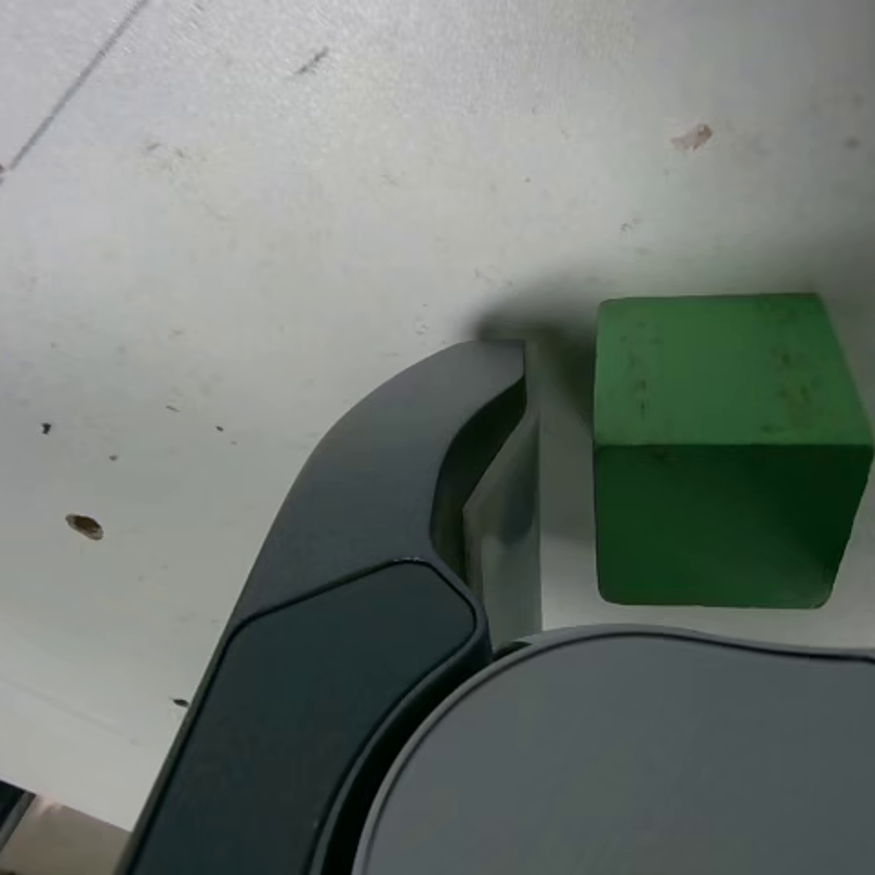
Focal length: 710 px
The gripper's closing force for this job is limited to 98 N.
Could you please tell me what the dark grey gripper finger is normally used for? It is normally used for grasping and holding objects.
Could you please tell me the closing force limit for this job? 98 N
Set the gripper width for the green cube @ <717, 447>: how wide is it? roughly 3.7 cm
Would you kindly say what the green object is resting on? The green object is resting on a white, marked surface.
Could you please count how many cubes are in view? One cube
